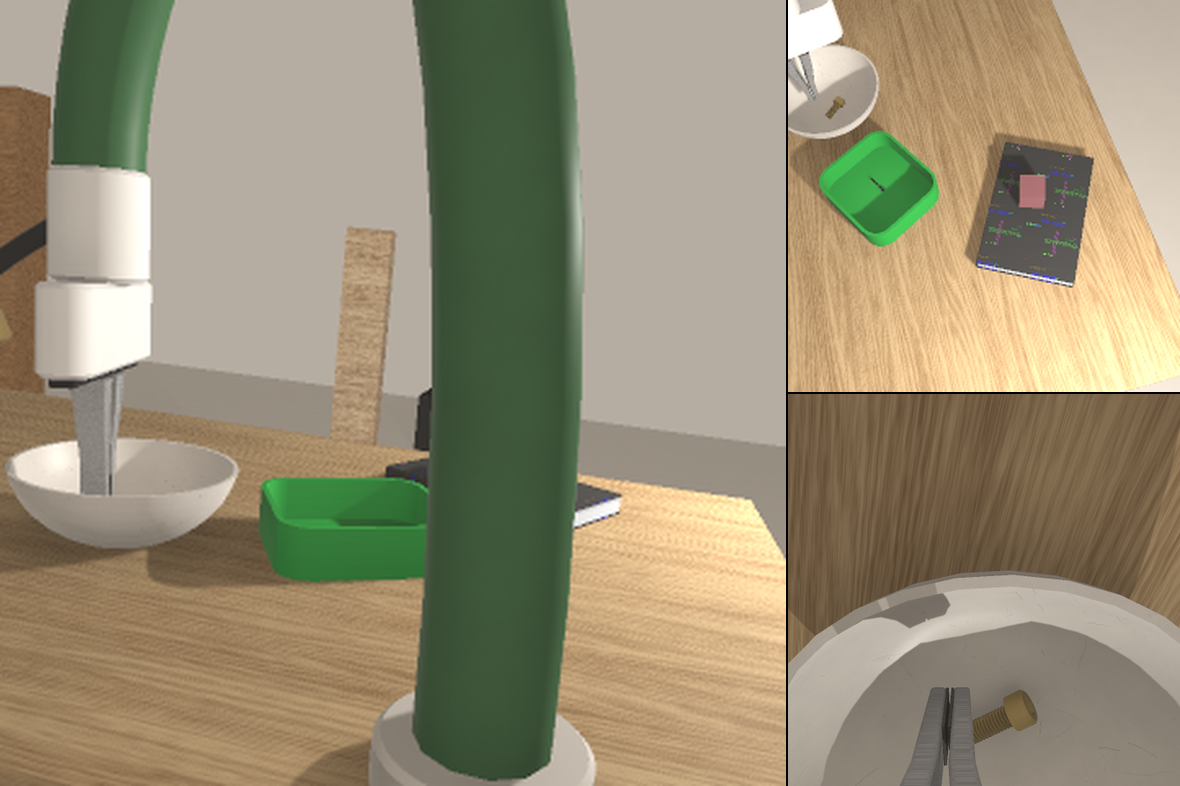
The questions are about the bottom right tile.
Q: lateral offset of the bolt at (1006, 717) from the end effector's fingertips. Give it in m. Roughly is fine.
About 0.02 meters to the right, I think.

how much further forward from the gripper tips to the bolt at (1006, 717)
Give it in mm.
Something like 12 millimeters.

